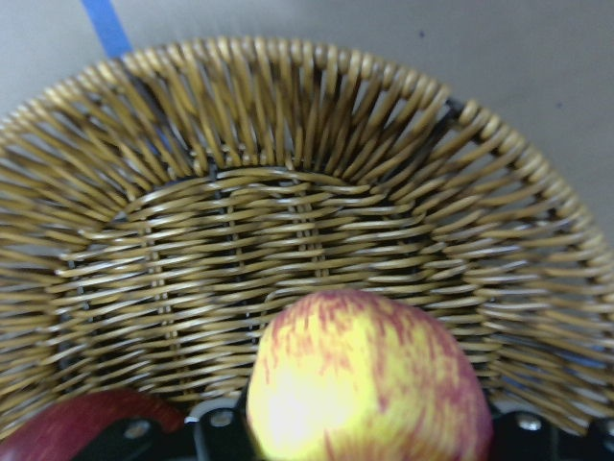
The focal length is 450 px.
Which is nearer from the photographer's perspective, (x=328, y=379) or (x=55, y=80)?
(x=328, y=379)

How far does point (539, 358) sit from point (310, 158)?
0.372 feet

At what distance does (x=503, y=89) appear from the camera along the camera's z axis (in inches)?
6.22

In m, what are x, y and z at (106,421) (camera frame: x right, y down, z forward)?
(-0.074, 0.067, 0.158)

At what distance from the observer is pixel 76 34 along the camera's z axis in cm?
16.0

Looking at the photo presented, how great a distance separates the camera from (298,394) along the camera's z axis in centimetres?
10.0

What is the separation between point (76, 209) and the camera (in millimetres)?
156

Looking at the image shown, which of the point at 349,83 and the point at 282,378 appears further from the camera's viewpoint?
the point at 349,83

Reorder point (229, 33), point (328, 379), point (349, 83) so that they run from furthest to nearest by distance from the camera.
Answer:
1. point (229, 33)
2. point (349, 83)
3. point (328, 379)

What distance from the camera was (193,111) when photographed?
139 millimetres

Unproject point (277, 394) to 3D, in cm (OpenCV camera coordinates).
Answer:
(-0.9, 3.8, 10.3)

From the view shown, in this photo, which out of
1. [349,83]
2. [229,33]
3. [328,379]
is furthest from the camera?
[229,33]

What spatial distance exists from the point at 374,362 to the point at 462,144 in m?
0.071

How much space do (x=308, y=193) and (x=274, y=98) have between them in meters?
0.040

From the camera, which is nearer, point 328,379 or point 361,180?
point 328,379

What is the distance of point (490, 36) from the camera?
154 mm

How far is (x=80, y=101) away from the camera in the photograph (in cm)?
12.5

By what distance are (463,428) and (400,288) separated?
0.074 metres

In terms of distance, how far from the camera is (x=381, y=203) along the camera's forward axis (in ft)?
0.543

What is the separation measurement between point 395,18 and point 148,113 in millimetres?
89

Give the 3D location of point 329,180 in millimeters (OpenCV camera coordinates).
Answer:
(5, -18, 161)

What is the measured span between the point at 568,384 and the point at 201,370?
14.0 centimetres

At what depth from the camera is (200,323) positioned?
0.176 m
